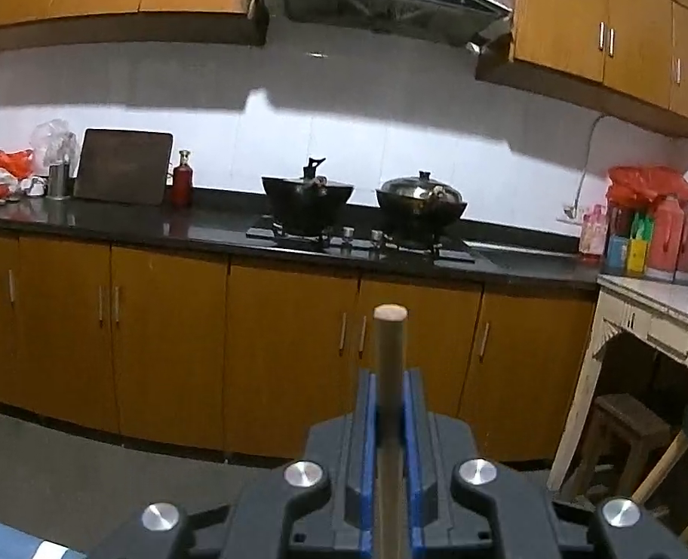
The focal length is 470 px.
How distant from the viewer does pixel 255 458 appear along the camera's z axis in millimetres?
1503

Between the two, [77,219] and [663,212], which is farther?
[663,212]

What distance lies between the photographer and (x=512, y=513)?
0.067 meters

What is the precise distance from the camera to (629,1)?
1.361 m

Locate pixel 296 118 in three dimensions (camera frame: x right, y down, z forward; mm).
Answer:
(-202, -646, 1791)

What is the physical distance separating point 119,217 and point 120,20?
74.8 cm

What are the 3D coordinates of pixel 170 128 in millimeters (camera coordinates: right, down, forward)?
(-736, -620, 1769)

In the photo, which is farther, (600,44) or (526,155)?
(526,155)

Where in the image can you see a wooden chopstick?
(389, 352)

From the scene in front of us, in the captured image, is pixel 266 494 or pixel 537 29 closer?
pixel 266 494

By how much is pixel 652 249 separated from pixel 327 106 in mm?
1505

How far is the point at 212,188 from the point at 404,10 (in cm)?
102.1

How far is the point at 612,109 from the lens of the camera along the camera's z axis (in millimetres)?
1735

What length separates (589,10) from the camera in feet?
4.500

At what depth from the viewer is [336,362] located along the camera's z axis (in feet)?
4.625

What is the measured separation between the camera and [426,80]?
5.839ft

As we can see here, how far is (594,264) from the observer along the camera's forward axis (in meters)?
1.762

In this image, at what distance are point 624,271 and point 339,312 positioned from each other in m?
1.250
